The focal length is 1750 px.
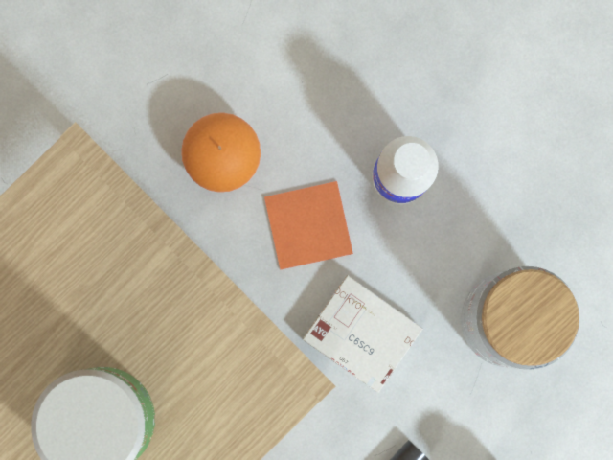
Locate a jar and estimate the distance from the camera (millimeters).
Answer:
[520,318], 1414 millimeters

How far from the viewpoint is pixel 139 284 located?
1.248 meters

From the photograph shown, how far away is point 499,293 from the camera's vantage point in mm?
1415

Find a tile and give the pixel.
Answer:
[308,225]

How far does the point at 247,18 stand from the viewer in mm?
1574

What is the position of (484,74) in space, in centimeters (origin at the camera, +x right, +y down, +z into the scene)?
(16.0, -14.0, 157.5)

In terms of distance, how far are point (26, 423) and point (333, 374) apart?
0.386 metres

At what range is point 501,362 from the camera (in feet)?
4.731

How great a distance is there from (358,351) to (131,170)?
0.853ft

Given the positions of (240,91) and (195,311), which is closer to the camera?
(195,311)

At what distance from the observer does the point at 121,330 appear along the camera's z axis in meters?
1.246

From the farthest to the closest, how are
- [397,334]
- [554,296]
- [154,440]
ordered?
[397,334] → [554,296] → [154,440]

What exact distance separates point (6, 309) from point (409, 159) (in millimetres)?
371

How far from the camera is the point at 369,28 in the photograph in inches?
62.02

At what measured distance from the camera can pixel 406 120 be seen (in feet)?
5.154

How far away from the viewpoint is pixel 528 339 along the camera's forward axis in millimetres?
1413

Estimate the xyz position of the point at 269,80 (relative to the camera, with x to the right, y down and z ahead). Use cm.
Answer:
(-3.3, -13.4, 157.1)

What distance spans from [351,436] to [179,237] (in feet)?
1.227

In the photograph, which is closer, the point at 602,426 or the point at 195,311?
the point at 195,311
